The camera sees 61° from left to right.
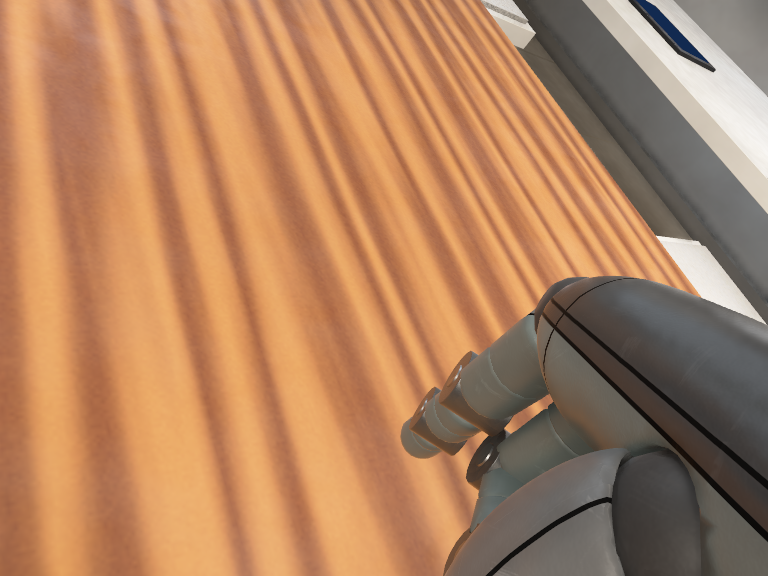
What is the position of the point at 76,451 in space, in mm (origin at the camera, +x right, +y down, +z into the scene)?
(-133, 71, 280)

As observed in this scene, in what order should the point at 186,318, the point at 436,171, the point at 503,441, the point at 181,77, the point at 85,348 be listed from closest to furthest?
the point at 503,441
the point at 85,348
the point at 186,318
the point at 181,77
the point at 436,171

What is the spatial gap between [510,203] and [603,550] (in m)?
0.597

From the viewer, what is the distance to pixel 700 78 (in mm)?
1866

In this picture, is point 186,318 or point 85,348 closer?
point 85,348

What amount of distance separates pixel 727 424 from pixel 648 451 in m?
0.018

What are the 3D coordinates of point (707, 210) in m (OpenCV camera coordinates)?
(1.616, -0.387, 3.225)

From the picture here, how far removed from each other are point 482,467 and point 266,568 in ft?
0.504

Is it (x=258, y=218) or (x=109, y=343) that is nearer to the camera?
(x=109, y=343)

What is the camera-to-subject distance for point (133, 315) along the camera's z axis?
337 mm

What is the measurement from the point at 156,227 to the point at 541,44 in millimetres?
3991

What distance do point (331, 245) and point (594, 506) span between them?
15.23 inches

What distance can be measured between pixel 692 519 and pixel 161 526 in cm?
25.4

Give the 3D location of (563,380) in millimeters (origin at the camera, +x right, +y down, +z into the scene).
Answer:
(33, 17, 117)

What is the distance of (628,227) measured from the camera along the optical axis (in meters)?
0.789

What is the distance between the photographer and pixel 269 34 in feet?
1.974

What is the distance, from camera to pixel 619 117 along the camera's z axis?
11.807ft

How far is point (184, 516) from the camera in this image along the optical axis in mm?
287

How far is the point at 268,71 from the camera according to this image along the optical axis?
56.0cm

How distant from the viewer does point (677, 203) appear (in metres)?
3.281

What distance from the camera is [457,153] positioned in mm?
661

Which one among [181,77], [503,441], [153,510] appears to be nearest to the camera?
[503,441]

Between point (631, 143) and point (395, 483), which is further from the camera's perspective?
point (631, 143)
